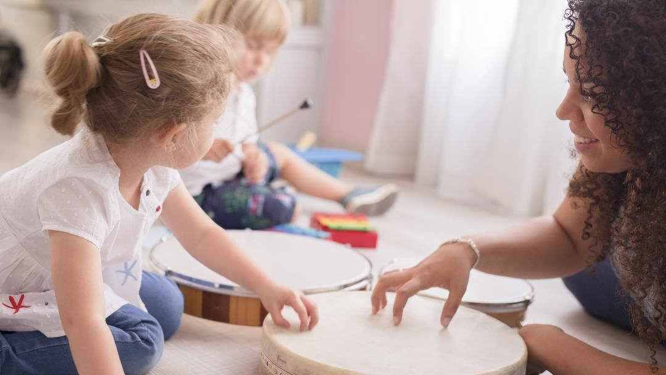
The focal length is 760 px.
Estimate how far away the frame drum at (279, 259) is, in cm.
121.8
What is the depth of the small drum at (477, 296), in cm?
121.6
